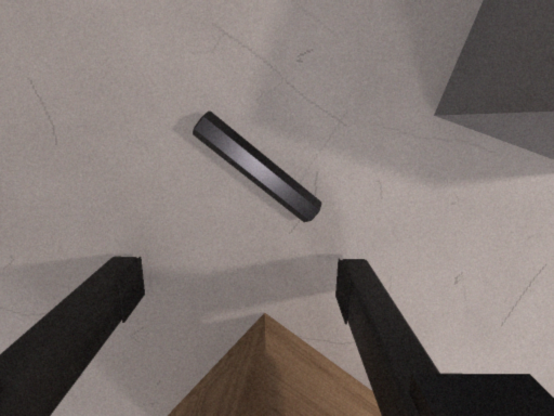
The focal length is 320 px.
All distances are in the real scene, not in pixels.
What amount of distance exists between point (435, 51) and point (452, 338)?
0.10 meters

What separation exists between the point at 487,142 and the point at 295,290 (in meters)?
0.08

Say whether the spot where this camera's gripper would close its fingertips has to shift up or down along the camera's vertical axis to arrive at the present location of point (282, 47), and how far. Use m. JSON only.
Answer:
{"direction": "up", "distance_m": 0.066}

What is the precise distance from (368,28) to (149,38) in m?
0.06

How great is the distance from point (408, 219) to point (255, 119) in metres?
0.06

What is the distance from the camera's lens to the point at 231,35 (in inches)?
3.47

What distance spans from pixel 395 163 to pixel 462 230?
3.3 cm

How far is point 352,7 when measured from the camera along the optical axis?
0.09 meters

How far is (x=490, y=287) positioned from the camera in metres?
0.11

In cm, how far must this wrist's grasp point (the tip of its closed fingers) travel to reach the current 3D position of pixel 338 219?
3.6

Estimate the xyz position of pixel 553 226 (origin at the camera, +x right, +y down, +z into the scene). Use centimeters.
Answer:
(9.3, 0.6, 10.8)

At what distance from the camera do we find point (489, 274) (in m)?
0.11

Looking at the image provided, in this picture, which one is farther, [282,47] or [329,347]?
[329,347]

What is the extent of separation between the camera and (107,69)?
8.9cm

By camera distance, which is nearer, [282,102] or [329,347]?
[282,102]

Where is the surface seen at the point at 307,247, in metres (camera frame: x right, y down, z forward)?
(0.010, 0.013, 0.105)

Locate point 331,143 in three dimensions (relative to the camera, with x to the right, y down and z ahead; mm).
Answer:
(16, -19, 97)

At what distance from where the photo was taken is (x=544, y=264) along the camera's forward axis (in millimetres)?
112

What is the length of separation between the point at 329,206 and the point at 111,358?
0.09 m

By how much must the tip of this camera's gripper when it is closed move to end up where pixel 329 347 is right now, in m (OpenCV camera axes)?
(0.030, 0.028, 0.014)

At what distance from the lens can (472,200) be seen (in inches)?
4.10

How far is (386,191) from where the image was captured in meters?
0.10

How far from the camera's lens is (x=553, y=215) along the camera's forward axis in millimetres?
107
